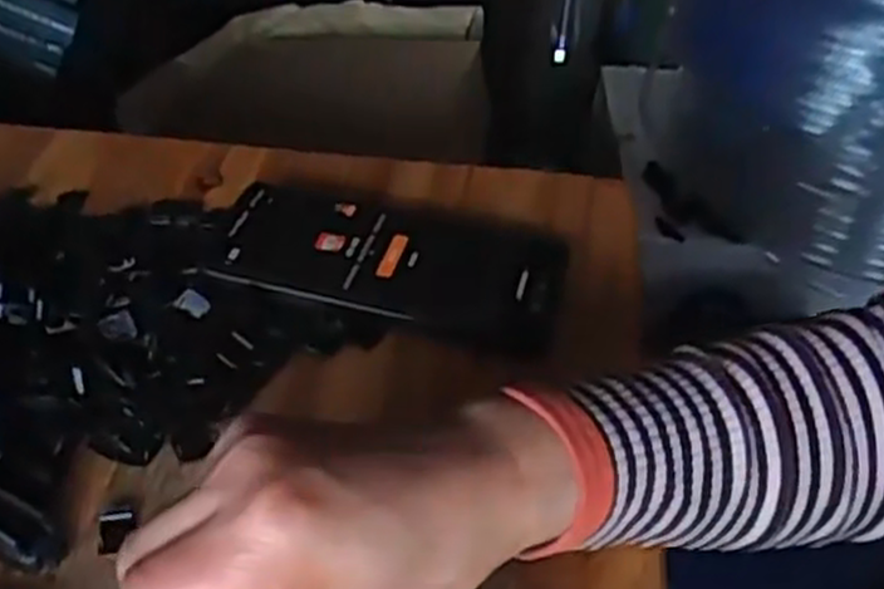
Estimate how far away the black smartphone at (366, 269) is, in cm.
46.3
